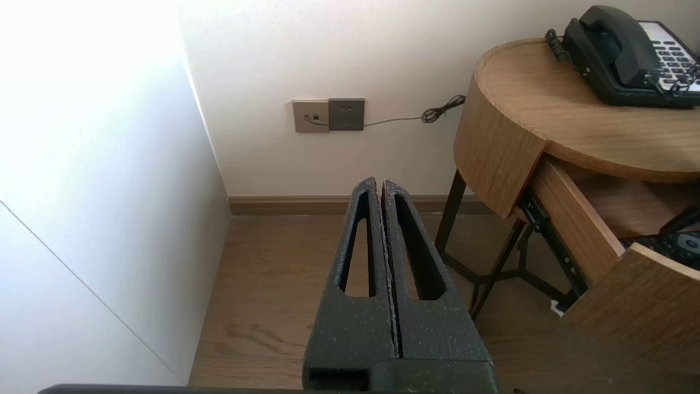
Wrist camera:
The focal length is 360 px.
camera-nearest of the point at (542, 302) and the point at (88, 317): point at (88, 317)
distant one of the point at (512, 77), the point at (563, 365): point at (563, 365)
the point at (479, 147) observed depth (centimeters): 56.7
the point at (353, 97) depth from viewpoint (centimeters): 87.4
